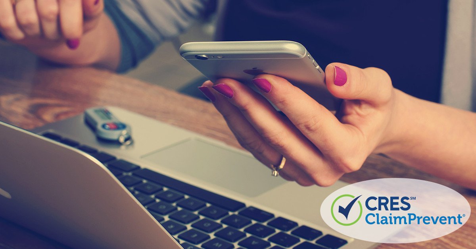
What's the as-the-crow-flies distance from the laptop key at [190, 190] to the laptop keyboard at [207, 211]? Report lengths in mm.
The distance is about 33 millimeters.
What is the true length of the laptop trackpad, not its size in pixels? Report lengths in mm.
Approximately 107 millimeters.
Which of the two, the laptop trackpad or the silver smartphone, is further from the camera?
That would be the laptop trackpad.
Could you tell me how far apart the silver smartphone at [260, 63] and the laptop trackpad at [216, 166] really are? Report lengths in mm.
Looks like 151 millimeters.
